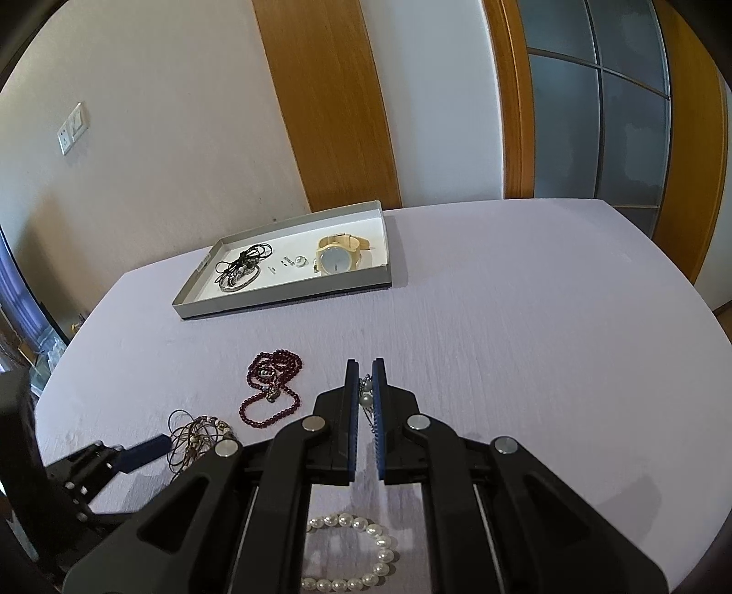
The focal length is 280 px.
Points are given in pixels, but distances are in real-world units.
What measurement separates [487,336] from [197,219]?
0.588 m

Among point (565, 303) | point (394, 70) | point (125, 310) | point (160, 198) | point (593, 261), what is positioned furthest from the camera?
point (160, 198)

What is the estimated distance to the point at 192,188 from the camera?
1.539 feet

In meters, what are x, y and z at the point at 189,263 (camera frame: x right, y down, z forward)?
(-0.355, -0.069, 0.483)

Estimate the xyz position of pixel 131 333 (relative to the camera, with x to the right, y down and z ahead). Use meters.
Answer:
(-0.387, 0.058, 0.342)

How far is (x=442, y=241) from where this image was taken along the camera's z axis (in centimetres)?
35.8

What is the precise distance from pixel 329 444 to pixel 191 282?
40.0 cm

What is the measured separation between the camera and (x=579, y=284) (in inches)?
9.70

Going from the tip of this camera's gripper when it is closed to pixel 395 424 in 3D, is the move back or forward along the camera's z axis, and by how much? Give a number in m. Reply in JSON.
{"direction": "back", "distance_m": 0.053}

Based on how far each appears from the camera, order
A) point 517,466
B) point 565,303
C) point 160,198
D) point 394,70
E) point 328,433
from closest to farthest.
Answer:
1. point 517,466
2. point 328,433
3. point 565,303
4. point 394,70
5. point 160,198

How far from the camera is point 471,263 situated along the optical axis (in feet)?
1.017

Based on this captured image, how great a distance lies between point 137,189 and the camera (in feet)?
1.503

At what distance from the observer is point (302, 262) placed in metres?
0.373

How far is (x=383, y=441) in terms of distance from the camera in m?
0.071

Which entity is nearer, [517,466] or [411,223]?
[517,466]

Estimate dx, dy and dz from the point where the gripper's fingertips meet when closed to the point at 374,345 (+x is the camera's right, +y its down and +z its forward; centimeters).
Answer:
(0.6, 0.5, 11.8)

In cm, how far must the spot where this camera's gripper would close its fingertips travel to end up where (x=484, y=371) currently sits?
11.9

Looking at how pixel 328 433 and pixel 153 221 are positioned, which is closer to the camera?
pixel 328 433

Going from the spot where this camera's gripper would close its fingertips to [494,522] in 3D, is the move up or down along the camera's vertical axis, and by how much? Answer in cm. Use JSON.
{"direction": "down", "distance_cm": 1.7}

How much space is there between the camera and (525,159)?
0.396 m

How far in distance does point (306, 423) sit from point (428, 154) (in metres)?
0.464

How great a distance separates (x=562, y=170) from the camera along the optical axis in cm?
66.0

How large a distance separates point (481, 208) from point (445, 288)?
0.216 m

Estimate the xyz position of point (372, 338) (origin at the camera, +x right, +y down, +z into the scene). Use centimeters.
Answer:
(0.5, 3.7, 25.4)

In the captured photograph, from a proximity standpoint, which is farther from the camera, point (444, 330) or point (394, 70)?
point (394, 70)

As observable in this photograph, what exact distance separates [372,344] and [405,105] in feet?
1.226

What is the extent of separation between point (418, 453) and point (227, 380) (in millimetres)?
236
